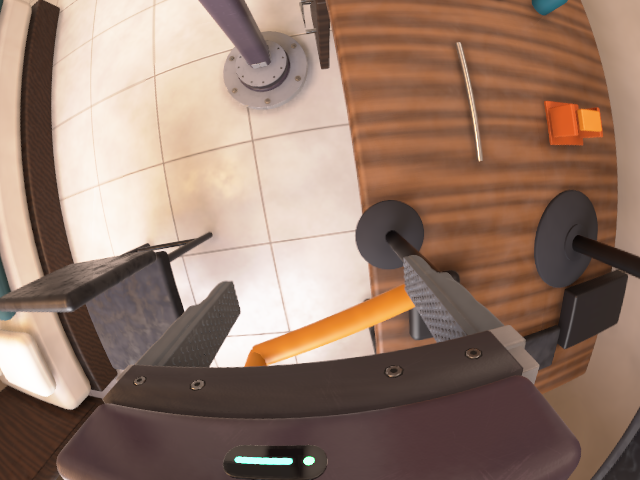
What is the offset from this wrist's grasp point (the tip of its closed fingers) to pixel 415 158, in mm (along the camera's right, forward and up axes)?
(159, 268, 165)

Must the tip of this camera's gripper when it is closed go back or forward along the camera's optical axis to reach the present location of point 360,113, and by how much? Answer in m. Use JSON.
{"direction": "forward", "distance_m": 0.254}

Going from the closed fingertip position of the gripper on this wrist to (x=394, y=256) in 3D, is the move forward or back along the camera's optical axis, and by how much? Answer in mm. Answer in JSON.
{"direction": "forward", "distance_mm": 292}

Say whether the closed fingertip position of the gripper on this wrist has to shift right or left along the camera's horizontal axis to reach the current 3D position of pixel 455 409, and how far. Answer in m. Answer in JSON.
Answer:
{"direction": "right", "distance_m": 0.027}

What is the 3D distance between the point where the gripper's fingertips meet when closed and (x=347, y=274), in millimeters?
1111

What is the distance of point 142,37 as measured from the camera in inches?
40.53

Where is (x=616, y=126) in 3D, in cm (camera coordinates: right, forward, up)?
(114.9, 63.4, 44.0)

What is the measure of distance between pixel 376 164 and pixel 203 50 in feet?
3.76

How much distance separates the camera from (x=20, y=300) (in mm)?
418

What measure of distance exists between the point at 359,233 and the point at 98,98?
1.59m

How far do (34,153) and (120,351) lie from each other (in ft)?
4.09

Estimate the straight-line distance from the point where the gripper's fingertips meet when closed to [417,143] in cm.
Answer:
36.2

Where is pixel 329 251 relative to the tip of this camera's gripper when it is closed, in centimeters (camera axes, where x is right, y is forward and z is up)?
(4.2, 107.5, -2.0)

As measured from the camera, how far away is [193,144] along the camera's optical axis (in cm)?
116.3

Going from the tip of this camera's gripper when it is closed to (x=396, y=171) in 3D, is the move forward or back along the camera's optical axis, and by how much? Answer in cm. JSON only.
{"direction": "forward", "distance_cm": 27.4}

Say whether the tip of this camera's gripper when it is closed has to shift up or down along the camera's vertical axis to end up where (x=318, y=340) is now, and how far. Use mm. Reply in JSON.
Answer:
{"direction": "down", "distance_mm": 68}

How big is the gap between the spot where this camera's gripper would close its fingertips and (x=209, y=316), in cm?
7.2

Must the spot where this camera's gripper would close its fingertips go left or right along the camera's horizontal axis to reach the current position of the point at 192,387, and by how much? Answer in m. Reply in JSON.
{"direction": "left", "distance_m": 0.033}

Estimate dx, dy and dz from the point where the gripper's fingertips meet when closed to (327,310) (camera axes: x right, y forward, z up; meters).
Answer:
(0.036, 1.140, -0.298)

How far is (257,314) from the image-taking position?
1339 mm
